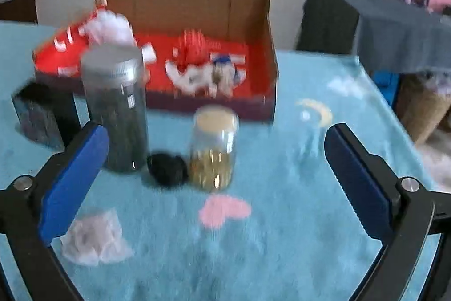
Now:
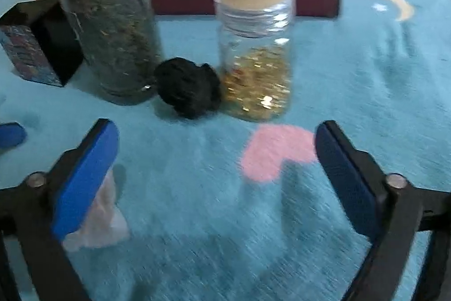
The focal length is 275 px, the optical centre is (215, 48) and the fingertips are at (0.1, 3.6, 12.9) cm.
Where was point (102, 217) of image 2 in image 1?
[113, 245]
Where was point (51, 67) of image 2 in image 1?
[61, 139]
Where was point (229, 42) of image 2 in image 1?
[195, 143]
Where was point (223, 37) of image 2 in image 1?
[193, 140]
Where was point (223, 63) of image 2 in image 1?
[191, 157]
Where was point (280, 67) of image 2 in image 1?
[227, 162]
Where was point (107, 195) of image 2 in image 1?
[115, 231]
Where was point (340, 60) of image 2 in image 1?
[269, 155]
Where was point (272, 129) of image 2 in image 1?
[219, 198]
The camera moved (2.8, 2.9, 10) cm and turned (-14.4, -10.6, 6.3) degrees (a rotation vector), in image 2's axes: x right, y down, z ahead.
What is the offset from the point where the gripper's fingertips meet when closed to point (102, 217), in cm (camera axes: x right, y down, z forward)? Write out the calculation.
Same point in image 1: (113, 245)
Lens distortion: large, but it mostly cancels out here
Corrected for the turn = (113, 245) rotated by (14.4, 10.6, -6.3) degrees = (192, 155)
Disparity in x = 192 - 102 = 90 px
Pixels from centre = 192 - 215 = -23 px
Depth = (focal length × move right - pixels from centre × move ahead) / disparity = (275 × 2.8 - (-23) × 10) / 90 = (770 - (-230)) / 90 = 1000 / 90 = 11.1 cm
Right of the camera ≈ -5.7 cm
Down from the camera ≈ 8.5 cm
Offset = (right, down, depth) - fingertips = (-5.7, 8.5, 11.1) - (0.1, 3.6, 12.9) = (-5.8, 4.9, -1.8) cm
Between the fingers? no
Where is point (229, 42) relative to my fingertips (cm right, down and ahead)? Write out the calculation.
Same point in image 1: (195, 143)
Lens distortion: too large to triangulate
Depth ≈ 14.3 cm
Right of the camera = (x - centre x) × depth / focal length = (229 - 215) × 14.3 / 275 = 0.7 cm
Down from the camera = (y - centre y) × depth / focal length = (42 - 48) × 14.3 / 275 = -0.3 cm
Offset = (right, down, depth) - fingertips = (0.7, -0.3, 14.3) - (0.1, 3.6, 12.9) = (0.6, -3.9, 1.4) cm
Between the fingers? no
